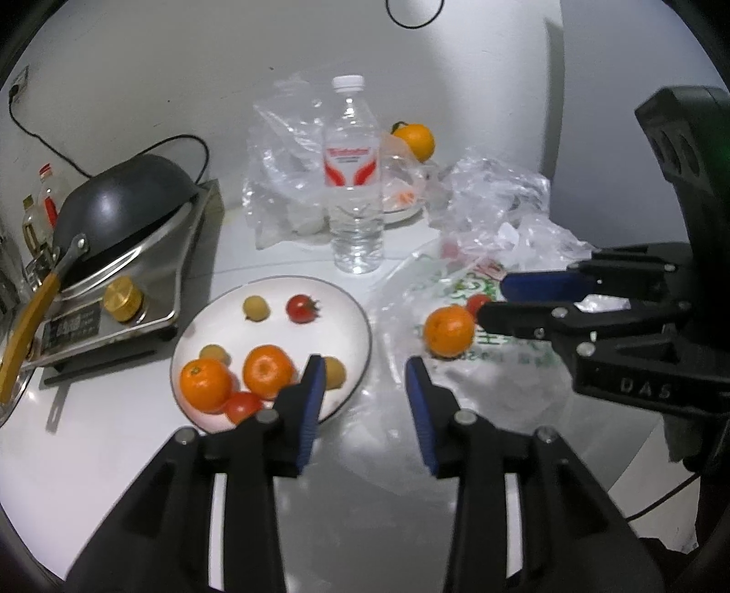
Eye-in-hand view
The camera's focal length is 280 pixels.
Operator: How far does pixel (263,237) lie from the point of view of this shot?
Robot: 0.397 metres
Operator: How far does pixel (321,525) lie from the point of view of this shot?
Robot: 0.132 metres
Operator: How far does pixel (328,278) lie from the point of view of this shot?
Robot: 0.337 metres
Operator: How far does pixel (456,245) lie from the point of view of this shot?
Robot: 0.297 metres
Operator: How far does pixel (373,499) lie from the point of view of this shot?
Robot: 0.146 metres
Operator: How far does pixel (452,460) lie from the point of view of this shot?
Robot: 0.065 metres
